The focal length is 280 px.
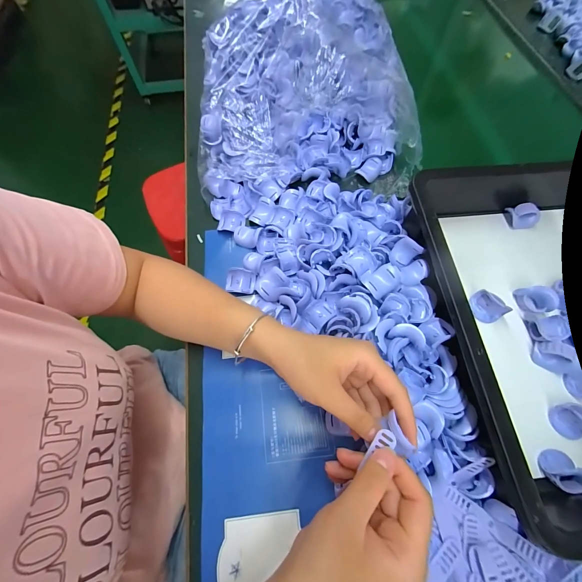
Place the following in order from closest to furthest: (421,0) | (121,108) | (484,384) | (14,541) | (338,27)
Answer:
(14,541) < (484,384) < (338,27) < (421,0) < (121,108)

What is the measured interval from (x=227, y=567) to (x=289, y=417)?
0.135m

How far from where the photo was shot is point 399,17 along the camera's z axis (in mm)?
817

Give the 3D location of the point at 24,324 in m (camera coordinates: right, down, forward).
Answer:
(-0.178, 0.023, 0.186)

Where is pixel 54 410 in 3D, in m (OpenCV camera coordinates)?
(-0.157, 0.080, 0.186)

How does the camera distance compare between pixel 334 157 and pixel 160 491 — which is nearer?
pixel 160 491

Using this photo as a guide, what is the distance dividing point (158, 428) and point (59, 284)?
21.9cm

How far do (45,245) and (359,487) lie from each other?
290 millimetres

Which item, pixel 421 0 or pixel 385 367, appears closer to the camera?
pixel 385 367

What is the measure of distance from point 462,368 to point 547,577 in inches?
6.87

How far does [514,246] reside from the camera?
379 mm

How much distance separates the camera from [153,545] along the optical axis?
314 millimetres

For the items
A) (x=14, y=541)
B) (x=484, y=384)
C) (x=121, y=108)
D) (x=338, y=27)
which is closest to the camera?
(x=14, y=541)

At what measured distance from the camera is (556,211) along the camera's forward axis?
396 mm

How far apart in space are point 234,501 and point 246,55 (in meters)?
0.603

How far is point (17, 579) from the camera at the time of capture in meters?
0.149

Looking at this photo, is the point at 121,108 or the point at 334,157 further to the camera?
the point at 121,108

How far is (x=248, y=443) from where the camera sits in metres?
0.292

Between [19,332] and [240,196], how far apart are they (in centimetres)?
31.2

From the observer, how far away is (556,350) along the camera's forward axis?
11.59 inches

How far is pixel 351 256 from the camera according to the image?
1.103 feet

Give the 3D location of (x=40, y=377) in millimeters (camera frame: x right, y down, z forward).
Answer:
(-164, 56, 182)

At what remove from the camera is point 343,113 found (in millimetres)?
433
